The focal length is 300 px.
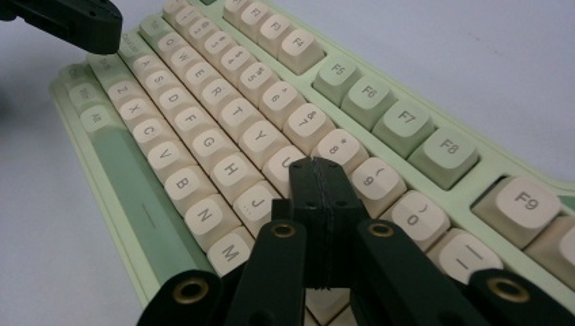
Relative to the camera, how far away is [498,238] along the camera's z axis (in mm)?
96

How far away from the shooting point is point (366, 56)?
189 millimetres

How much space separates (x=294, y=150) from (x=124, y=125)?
0.10 meters

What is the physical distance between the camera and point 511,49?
17.4 cm

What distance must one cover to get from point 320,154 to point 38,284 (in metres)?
0.15

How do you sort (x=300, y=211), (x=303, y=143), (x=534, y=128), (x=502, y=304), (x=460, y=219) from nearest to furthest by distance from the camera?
1. (x=502, y=304)
2. (x=300, y=211)
3. (x=460, y=219)
4. (x=303, y=143)
5. (x=534, y=128)

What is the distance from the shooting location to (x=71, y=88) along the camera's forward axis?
17.1cm

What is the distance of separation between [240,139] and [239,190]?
0.085 ft

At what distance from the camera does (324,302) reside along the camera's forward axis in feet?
0.25

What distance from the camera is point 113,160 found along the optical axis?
5.49 inches

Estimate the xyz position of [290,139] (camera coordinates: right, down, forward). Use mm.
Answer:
(2, -10, 129)

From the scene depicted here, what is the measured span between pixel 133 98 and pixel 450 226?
0.16m

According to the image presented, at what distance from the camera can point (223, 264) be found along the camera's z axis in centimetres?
10.5

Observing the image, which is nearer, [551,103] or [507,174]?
[507,174]

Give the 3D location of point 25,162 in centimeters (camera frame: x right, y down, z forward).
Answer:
(-16.5, 0.0, 18.4)

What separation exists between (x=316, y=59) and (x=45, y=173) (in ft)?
0.57

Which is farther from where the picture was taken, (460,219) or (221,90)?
(221,90)

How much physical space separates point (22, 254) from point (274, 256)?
16.3 centimetres

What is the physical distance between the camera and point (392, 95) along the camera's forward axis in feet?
0.40

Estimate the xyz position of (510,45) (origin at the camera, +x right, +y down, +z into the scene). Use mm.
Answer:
(135, -71, 176)

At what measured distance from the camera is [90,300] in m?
0.13

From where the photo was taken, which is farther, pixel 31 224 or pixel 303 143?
pixel 31 224

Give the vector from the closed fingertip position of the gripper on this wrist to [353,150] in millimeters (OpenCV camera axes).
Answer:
(17, -11, 1)

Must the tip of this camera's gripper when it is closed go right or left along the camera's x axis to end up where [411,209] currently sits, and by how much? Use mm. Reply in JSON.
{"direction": "right", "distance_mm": 33}

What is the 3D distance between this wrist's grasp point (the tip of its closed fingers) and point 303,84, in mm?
55

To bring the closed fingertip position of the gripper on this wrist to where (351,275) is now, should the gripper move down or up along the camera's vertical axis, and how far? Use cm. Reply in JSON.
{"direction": "down", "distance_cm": 2.2}

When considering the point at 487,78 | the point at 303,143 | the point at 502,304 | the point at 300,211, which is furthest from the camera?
the point at 487,78
